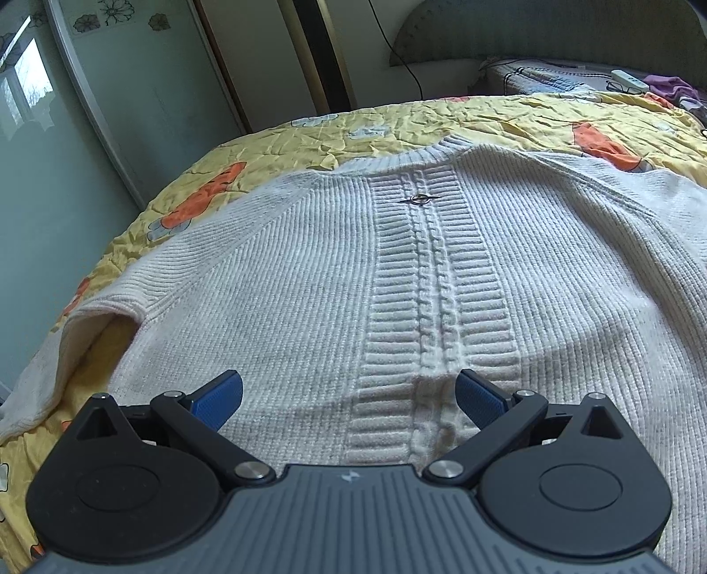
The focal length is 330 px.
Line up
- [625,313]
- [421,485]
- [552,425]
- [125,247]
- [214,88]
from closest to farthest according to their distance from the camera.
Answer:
[421,485] < [552,425] < [625,313] < [125,247] < [214,88]

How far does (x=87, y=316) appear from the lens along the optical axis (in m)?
0.226

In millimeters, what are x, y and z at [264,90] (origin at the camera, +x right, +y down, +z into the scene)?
(-402, -956, 1311)

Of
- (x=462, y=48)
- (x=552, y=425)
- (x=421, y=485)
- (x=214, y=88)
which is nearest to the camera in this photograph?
(x=421, y=485)

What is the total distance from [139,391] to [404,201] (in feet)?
0.955

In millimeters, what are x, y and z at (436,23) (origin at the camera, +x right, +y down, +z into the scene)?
(352, -1097, 972)

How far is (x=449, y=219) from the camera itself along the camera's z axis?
27.3cm

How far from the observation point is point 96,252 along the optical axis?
2.352 ft

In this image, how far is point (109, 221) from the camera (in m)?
0.760

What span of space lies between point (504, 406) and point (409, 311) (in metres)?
0.118

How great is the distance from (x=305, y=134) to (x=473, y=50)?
102.4 centimetres

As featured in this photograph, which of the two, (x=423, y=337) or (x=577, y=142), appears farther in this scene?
(x=577, y=142)

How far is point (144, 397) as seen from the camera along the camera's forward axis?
8.15 inches

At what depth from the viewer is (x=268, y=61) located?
1200 millimetres

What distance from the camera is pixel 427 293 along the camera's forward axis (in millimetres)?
217

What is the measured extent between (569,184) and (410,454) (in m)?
0.271

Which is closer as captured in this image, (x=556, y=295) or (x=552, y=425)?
(x=552, y=425)

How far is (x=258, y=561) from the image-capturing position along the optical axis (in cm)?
3.6

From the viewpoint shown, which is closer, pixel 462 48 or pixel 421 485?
pixel 421 485

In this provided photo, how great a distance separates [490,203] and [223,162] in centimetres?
52.9

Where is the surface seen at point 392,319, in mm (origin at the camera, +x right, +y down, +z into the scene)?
(27, 17, 209)

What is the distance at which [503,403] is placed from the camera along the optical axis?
96mm

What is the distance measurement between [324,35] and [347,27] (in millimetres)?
410
